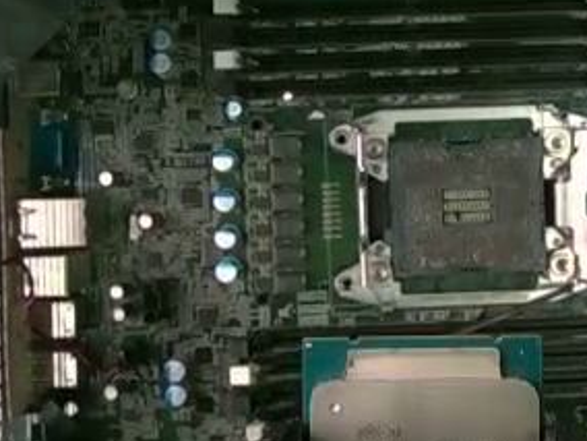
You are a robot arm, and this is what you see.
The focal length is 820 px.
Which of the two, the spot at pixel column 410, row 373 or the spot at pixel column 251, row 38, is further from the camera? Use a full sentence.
Ranking the spot at pixel column 410, row 373 and the spot at pixel column 251, row 38 by depth, the farther comes out as the spot at pixel column 251, row 38.
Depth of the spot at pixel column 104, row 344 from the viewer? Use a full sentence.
The range from the camera to the spot at pixel column 104, row 344 is 13 inches.
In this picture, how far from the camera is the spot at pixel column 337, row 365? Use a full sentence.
From the viewpoint of this photo, the spot at pixel column 337, row 365 is 6 inches away.
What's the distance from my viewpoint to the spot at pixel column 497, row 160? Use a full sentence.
The estimated depth of the spot at pixel column 497, row 160 from the camera is 12 inches.
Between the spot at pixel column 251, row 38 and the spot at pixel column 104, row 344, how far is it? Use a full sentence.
The segment joining the spot at pixel column 104, row 344 and the spot at pixel column 251, row 38 has a length of 5 inches.
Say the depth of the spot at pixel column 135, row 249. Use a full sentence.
The spot at pixel column 135, row 249 has a depth from the camera of 13 inches.
